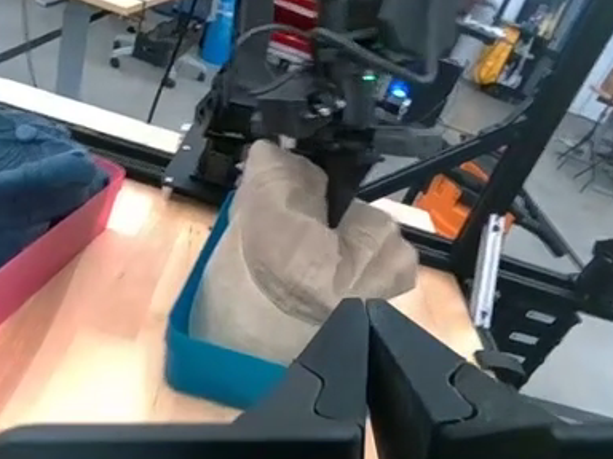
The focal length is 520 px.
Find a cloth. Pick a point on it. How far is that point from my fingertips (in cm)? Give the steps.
Where the fingertips would meet: pixel (366, 326), depth ~ 11.0 cm
Cloth: pixel (288, 263), depth ~ 42.7 cm
Ahead = object depth - fingertip depth = 42.7 - 11.0 = 31.7 cm
Right of the fingertips ~ -3.5 cm
Down from the fingertips ~ 0.4 cm
Straight-line distance = sqrt(ahead**2 + right**2 + down**2) = sqrt(31.7**2 + (-3.5)**2 + 0.4**2) = 31.9 cm
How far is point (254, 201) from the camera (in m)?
0.445
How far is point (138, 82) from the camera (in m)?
3.276
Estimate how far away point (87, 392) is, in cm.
39.1
